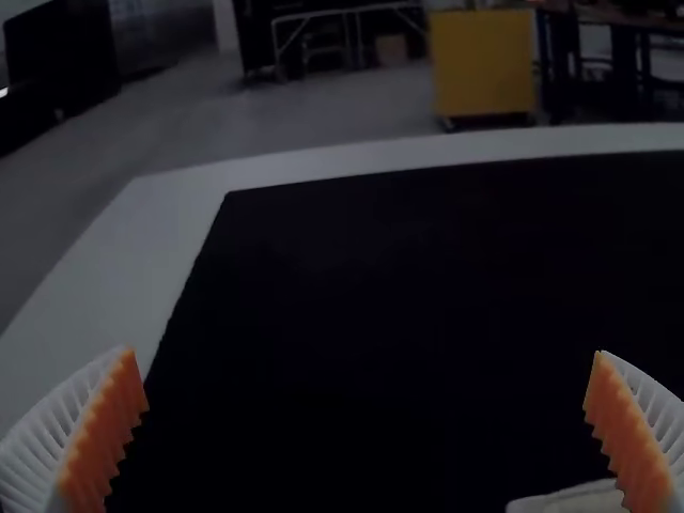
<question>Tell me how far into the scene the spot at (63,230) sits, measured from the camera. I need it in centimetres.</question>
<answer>Somewhere near 303 cm.</answer>
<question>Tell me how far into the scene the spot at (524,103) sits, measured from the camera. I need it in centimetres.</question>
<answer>Somewhere near 381 cm.</answer>
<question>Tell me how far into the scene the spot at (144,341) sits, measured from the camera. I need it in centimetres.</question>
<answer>Somewhere near 54 cm.</answer>
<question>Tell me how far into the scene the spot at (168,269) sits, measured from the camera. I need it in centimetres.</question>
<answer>Somewhere near 68 cm.</answer>
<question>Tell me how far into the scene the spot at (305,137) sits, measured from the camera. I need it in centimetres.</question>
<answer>Somewhere near 403 cm.</answer>
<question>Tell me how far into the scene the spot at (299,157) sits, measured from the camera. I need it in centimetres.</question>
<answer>Somewhere near 104 cm.</answer>
